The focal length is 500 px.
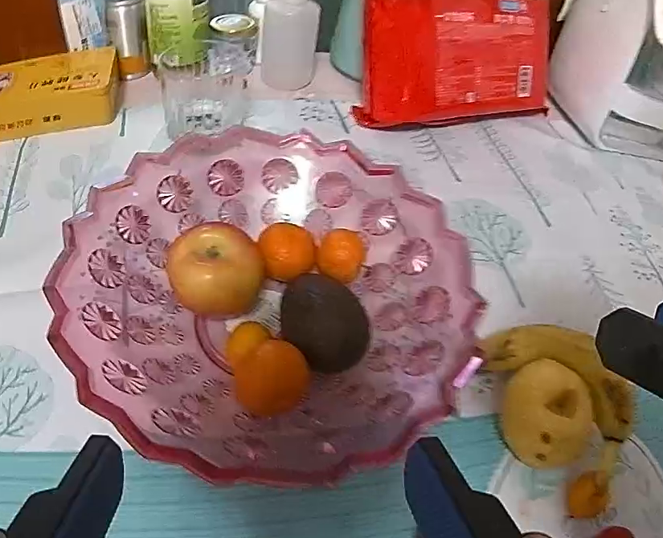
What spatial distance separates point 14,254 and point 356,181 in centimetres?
28.9

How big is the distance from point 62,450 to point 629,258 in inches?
22.36

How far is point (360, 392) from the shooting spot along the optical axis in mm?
301

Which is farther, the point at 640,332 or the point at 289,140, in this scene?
the point at 289,140

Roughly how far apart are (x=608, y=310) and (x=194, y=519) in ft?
1.331

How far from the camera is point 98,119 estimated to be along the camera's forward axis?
0.463 meters

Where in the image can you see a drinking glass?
[203, 92]

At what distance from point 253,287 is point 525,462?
0.218m

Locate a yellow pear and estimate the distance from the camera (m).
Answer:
(550, 410), 0.291 m

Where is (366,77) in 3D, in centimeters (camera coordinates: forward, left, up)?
(49.6, -4.1, 20.2)

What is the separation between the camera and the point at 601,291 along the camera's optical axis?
0.441 metres

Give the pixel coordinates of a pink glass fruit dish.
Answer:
(132,193)

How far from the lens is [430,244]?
352mm

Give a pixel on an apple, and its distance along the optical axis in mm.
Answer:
(214, 269), 303 mm

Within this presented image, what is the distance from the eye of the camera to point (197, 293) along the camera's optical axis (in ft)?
0.986

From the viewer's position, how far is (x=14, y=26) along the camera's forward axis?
50.7 cm

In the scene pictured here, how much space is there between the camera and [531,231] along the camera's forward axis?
0.472 m

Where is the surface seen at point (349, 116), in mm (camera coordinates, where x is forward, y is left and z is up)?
(540, -23, 172)

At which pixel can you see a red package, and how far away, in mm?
(453, 31), 475 mm

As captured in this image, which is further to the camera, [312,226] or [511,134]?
[511,134]

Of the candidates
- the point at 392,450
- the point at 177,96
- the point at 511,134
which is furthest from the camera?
the point at 511,134

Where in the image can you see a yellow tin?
(40,95)

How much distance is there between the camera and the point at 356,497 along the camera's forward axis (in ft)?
0.933
